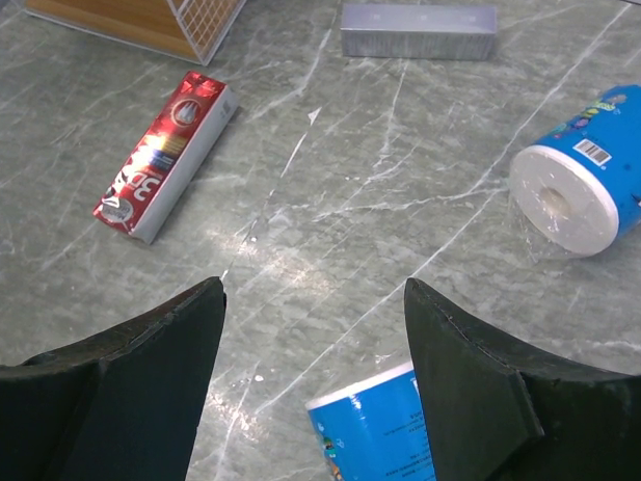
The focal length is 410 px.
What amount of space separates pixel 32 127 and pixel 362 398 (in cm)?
52.8

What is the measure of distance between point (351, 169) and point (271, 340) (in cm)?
20.1

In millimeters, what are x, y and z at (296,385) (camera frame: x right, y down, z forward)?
(-23, 140, 395)

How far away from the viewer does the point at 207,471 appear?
15.07 inches

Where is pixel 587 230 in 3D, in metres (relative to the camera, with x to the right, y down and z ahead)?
(0.223, -0.009, 0.334)

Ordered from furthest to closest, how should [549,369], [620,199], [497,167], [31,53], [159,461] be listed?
[31,53] > [497,167] > [620,199] > [159,461] > [549,369]

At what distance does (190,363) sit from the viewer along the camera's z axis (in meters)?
0.113

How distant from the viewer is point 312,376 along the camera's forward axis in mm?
395

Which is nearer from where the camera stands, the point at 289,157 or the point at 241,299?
the point at 241,299

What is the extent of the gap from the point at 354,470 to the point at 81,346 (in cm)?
24.6

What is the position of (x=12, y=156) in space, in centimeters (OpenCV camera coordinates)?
(-38.6, -10.6, 51.2)

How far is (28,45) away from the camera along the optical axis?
0.562 meters

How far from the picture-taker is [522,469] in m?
0.064

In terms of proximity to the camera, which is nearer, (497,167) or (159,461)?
(159,461)

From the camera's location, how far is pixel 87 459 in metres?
0.070

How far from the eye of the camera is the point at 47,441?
60 millimetres

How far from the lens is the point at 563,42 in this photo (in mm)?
466

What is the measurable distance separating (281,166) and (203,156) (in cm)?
9.0

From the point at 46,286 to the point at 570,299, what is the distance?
0.552 meters

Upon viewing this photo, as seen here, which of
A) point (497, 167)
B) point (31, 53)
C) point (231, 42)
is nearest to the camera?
point (497, 167)

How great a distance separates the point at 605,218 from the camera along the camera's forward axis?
1.027 feet

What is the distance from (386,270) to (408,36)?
0.862 feet

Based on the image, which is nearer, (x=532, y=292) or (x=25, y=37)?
(x=532, y=292)
